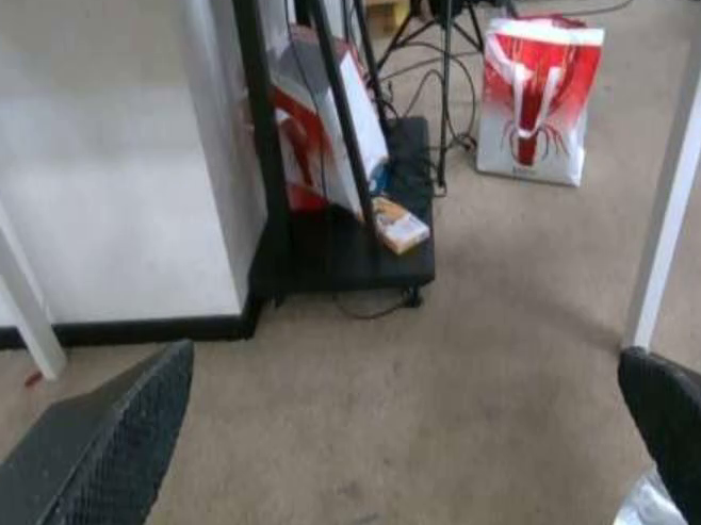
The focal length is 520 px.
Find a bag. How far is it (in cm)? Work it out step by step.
Location: (540, 60)
Edge pixels: (483, 88), (585, 104)
Apparent span = sqrt((585 - 483)^2 + (104 - 88)^2) = 103 px
Physical span: about 26.2 cm
Depth = focal length * physical span / apparent span = 520 * 26.2 / 103 = 132.3 cm
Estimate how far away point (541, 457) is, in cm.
87.9
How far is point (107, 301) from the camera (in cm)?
112.8
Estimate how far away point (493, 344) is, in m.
1.063
